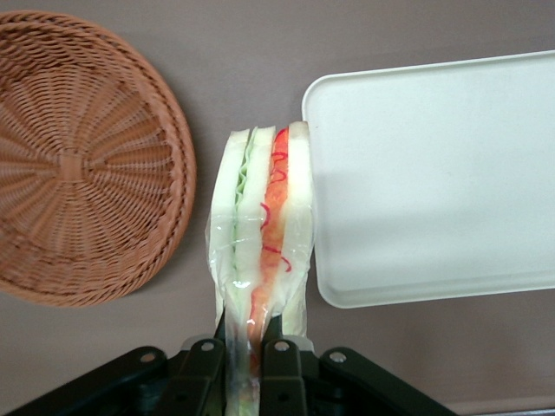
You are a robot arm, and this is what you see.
Input: Distance of the surface at (x=409, y=85) relative to the surface at (x=449, y=169) in cm? Digits only.
Output: 10.4
Input: Checking: how far is the surface at (x=20, y=37) from my camera right now in cm? Digits only.
Output: 32.4
Input: Is the camera more than 30 cm away from the surface at (x=449, y=169)?
Output: Yes
Input: the surface at (x=415, y=358) further than 30 cm from cam
Output: Yes
Input: What's the distance to the surface at (x=409, y=85) from the camera position in cm? Digits only.
Output: 36.6
Input: For the surface at (x=138, y=356) and the surface at (x=348, y=119), which is farther from the camera?
Output: surface at (x=348, y=119)
Input: Give the depth of the surface at (x=86, y=265) relative to the camera. Answer in cm. Digits only.
Output: 39.0
